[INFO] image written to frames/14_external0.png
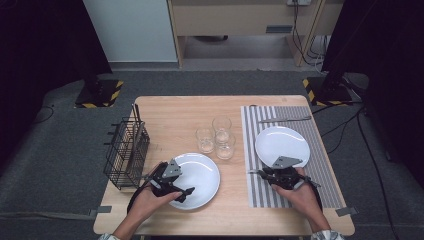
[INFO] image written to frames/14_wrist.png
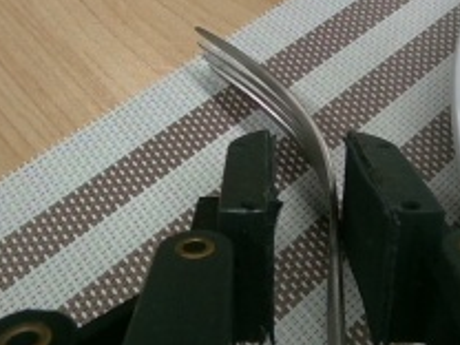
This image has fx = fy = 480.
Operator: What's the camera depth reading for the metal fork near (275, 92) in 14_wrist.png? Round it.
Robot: 5 inches.
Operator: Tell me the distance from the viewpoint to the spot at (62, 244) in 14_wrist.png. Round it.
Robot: 5 inches.
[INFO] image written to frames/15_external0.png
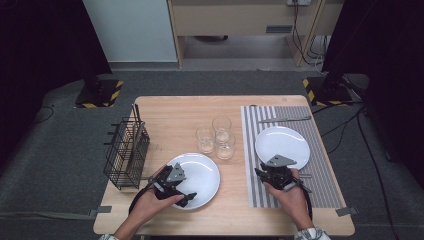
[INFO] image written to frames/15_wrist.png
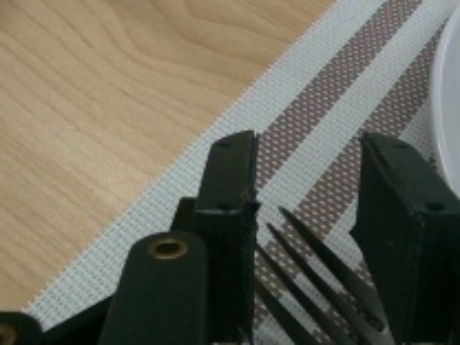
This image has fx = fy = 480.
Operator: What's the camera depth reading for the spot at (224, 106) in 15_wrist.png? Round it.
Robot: 6 inches.
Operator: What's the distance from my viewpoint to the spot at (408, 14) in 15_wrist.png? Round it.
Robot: 7 inches.
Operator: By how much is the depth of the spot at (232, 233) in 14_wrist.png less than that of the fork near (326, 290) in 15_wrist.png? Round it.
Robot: 2 inches.
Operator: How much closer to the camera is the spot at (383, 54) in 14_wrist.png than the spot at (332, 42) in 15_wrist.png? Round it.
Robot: 1 inch.
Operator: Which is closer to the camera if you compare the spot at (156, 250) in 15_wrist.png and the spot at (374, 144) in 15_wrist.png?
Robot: The spot at (156, 250) in 15_wrist.png.
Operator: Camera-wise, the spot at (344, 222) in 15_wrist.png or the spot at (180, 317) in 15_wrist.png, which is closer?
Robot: The spot at (180, 317) in 15_wrist.png.
